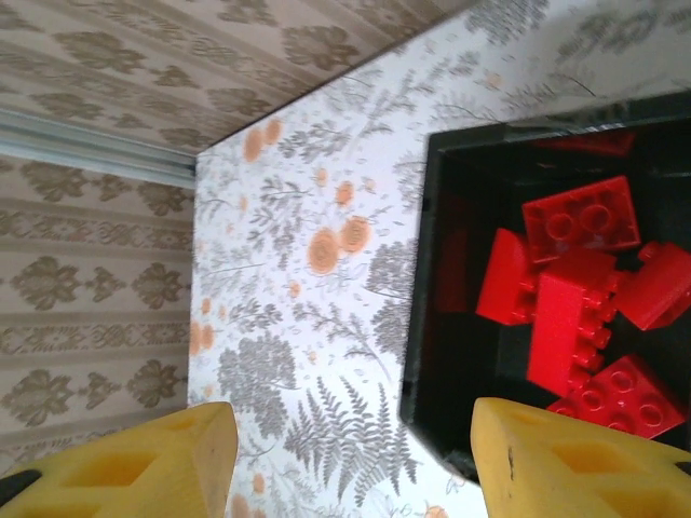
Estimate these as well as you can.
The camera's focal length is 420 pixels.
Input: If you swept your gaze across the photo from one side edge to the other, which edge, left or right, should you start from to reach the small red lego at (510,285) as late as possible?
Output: Left
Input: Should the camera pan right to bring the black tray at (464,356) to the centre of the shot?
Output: Yes
